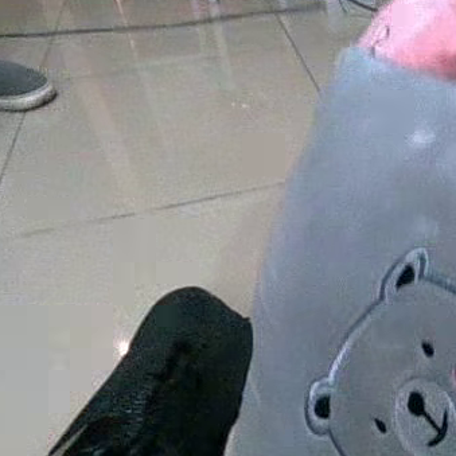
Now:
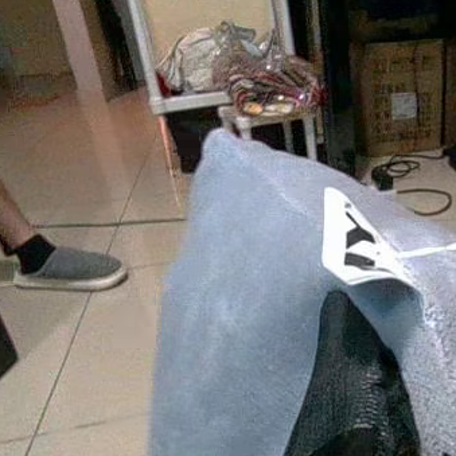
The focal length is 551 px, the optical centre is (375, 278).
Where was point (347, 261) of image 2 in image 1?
moved
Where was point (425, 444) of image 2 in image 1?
moved
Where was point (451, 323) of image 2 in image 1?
moved
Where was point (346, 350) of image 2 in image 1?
on the gripper
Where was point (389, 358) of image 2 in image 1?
on the gripper
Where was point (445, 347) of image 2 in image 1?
moved
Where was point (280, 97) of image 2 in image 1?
out of view
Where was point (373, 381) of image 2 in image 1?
on the gripper
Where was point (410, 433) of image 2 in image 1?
on the gripper
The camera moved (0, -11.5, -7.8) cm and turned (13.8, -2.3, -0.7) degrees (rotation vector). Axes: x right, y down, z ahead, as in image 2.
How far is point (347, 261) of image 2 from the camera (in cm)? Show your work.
Match in image 1: it moved, so can't triangulate
Depth by eye ≈ 8.3 cm
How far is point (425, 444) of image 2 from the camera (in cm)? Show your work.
Match in image 1: it moved, so can't triangulate
Depth by eye ≈ 6.6 cm
